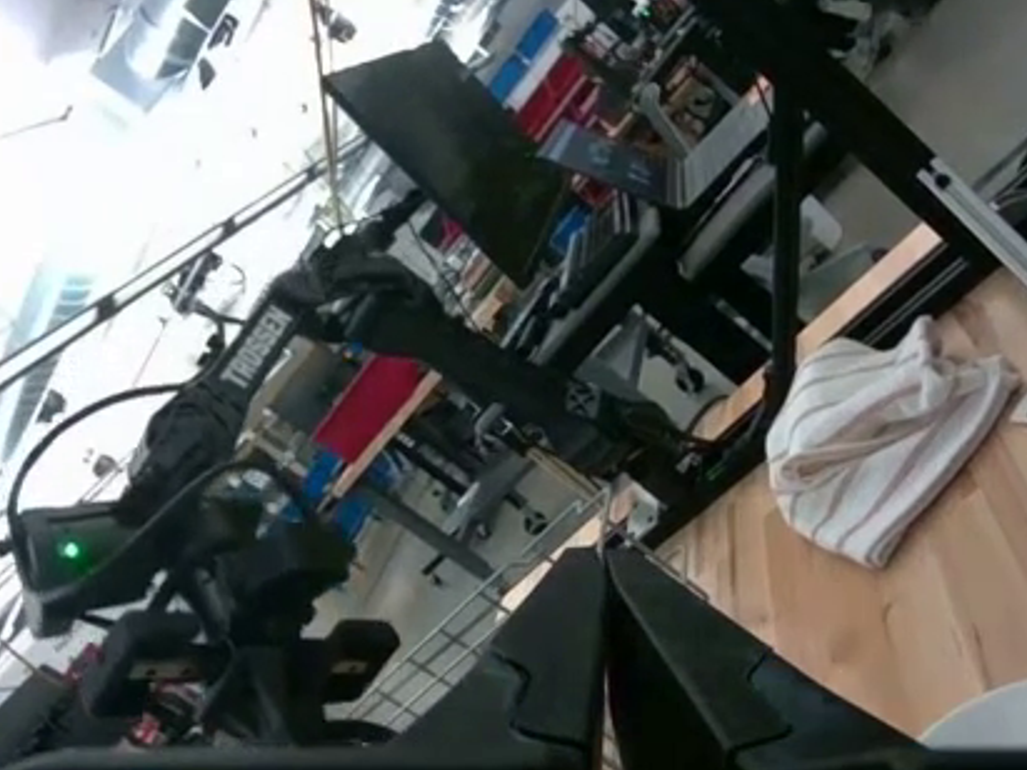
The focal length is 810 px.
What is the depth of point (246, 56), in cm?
431.6
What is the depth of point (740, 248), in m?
1.204
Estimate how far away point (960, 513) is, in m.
0.521
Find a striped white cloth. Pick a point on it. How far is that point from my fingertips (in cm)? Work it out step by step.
Where the fingertips would meet: at (604, 581), depth ≈ 11.0 cm
Striped white cloth: at (885, 418), depth ≈ 59.4 cm
Forward = object depth - fingertip depth = 59.4 - 11.0 = 48.4 cm
Right of the fingertips ≈ 25.2 cm
Down from the fingertips ≈ -3.5 cm
Straight-line distance = √(forward² + right² + down²) = √(48.4² + 25.2² + (-3.5)²) = 54.7 cm
